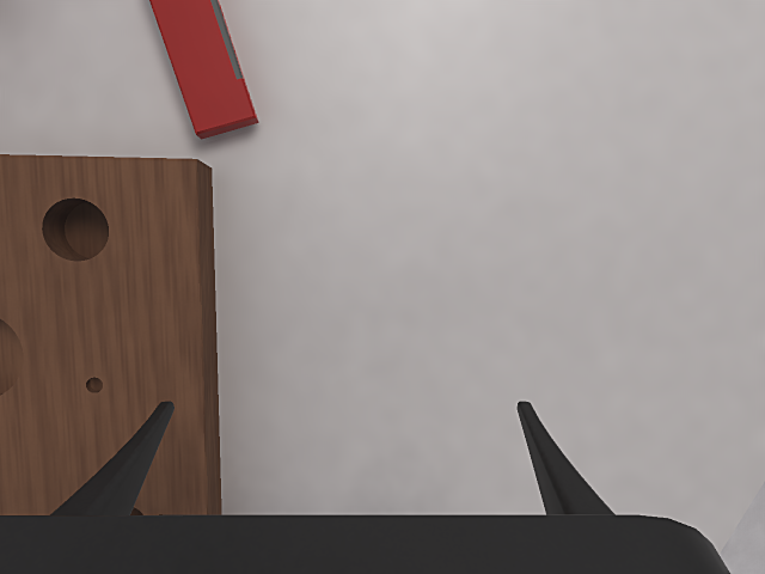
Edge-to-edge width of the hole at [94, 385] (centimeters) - 0.6 cm
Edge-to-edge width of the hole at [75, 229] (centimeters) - 2.3 cm
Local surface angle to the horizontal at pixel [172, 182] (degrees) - 0 degrees
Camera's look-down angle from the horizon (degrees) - 81 degrees
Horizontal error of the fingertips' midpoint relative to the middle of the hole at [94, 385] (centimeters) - 9.2 cm
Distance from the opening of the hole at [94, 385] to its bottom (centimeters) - 0.3 cm
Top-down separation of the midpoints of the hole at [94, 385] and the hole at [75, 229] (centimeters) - 5.8 cm
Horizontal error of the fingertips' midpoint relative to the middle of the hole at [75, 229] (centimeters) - 10.8 cm
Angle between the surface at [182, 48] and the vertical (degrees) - 90 degrees
